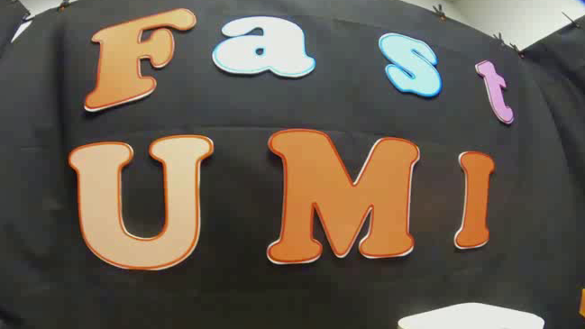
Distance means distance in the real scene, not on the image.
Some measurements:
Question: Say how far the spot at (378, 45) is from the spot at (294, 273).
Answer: 638 mm

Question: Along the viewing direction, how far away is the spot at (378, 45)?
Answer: 653 mm

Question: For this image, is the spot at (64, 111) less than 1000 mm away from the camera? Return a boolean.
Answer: true

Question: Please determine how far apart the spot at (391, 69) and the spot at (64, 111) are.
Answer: 743 mm

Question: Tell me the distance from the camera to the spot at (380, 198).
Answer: 573 mm

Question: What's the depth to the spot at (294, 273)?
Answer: 516 mm

